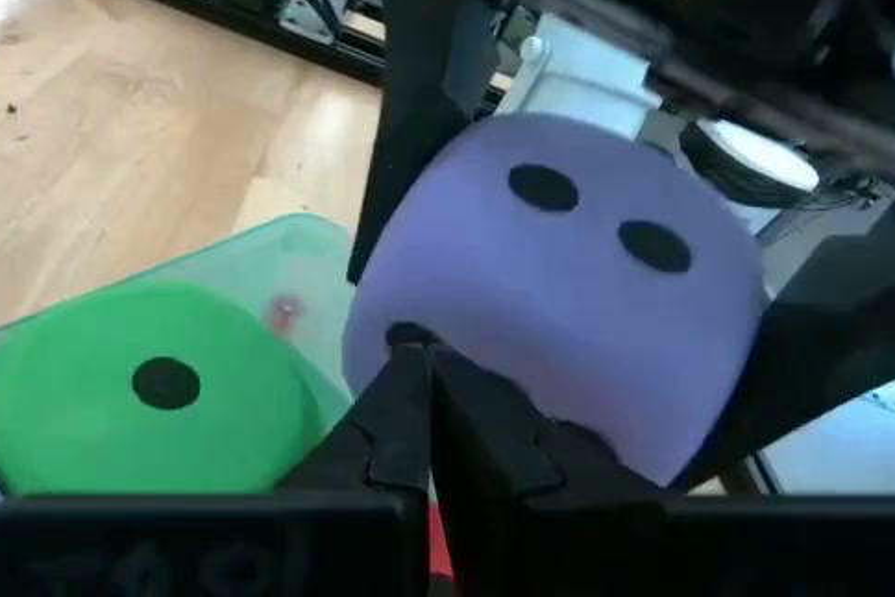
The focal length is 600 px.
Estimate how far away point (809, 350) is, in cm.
11.4
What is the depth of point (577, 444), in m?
0.07
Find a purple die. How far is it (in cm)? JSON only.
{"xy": [566, 255], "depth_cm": 12.4}
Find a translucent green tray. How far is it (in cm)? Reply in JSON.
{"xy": [278, 261], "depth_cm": 33.5}
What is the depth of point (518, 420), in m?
0.07
